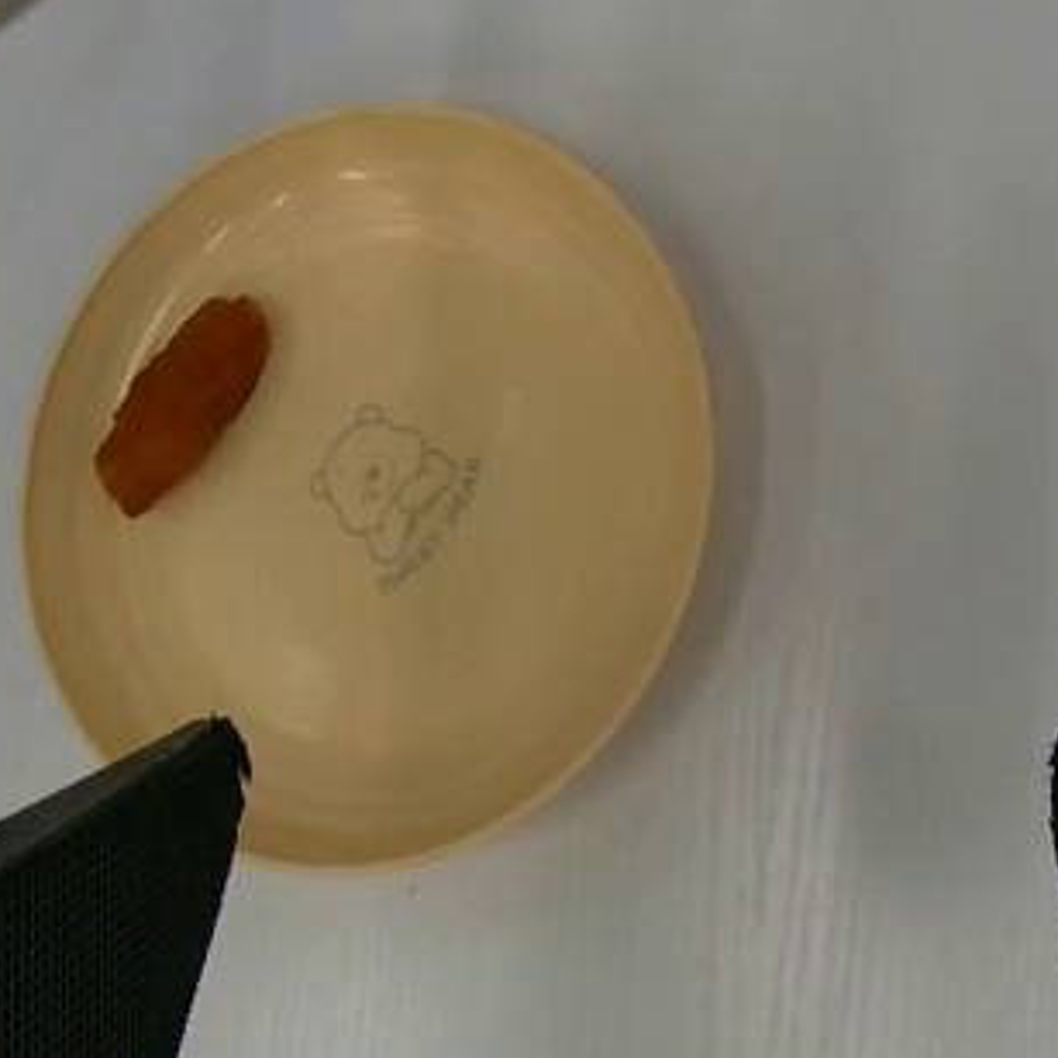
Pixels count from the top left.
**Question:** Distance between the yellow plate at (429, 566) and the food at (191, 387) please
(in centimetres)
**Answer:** 8.4 centimetres

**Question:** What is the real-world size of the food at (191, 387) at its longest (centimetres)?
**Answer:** 6.7 centimetres

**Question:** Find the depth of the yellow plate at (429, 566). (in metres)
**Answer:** 0.356 metres

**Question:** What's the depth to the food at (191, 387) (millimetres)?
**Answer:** 368 millimetres

